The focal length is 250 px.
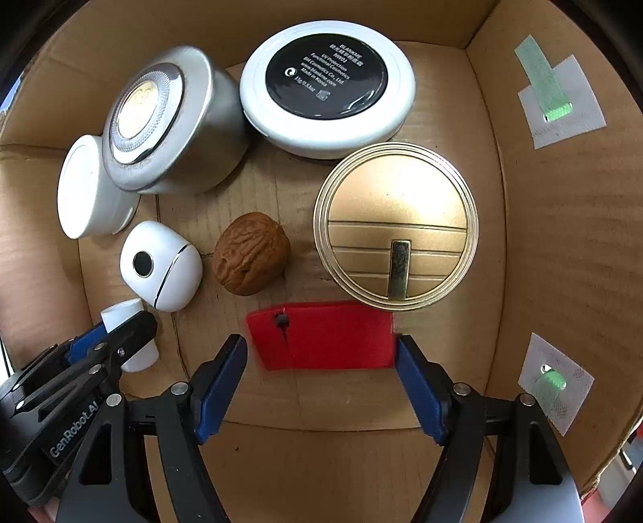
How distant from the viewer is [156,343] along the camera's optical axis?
14.9 centimetres

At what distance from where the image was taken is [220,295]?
132mm

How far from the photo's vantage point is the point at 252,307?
0.131 meters

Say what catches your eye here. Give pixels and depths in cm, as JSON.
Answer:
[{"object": "walnut", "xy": [251, 254], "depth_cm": 10.4}, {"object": "black label", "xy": [328, 85], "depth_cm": 7.6}, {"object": "gold round compact", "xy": [396, 225], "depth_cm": 8.4}, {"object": "flat red block", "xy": [322, 336], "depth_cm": 11.5}, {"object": "silver tin", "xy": [165, 121], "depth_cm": 6.7}, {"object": "white earbud case", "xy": [161, 266], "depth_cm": 11.2}]

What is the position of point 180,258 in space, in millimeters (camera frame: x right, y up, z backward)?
(-72, 8, -115)

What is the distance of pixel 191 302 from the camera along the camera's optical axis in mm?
137

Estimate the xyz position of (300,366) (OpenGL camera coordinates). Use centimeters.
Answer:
(-0.9, -4.7, -11.9)

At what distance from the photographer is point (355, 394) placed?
0.436 feet

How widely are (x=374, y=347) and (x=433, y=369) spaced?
38 mm

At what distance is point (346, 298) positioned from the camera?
4.71 inches

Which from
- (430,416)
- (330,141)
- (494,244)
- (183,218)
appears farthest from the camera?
(183,218)

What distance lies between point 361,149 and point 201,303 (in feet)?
0.390

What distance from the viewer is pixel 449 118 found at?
0.094 meters

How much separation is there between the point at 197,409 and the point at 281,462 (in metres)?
0.095

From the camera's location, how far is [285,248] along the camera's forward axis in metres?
0.113

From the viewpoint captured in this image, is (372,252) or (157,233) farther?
(157,233)

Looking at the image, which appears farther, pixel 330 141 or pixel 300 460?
pixel 300 460

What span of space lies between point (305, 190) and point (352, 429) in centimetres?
14.7
